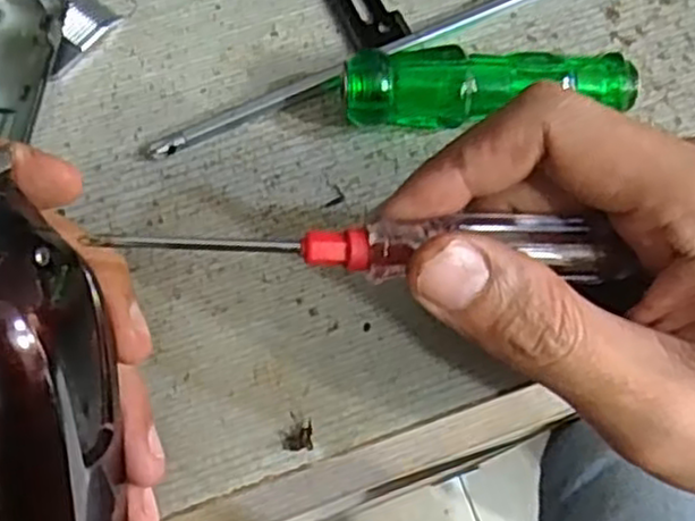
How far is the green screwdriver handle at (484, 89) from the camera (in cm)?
26.5
